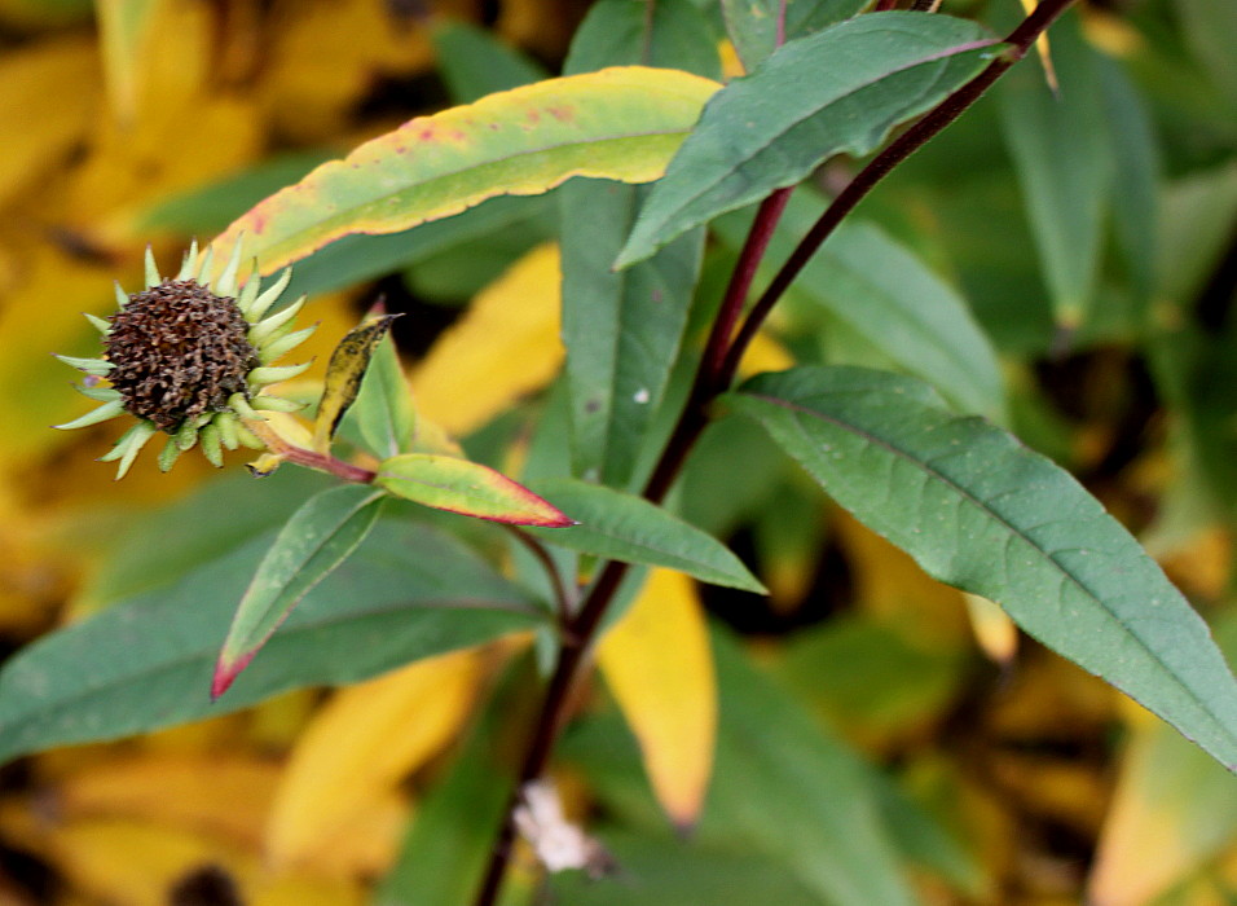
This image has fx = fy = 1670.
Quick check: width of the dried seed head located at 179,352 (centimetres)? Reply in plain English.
Best guess: 1.3 centimeters.
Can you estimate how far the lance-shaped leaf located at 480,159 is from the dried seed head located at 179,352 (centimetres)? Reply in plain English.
About 3.3 centimeters.
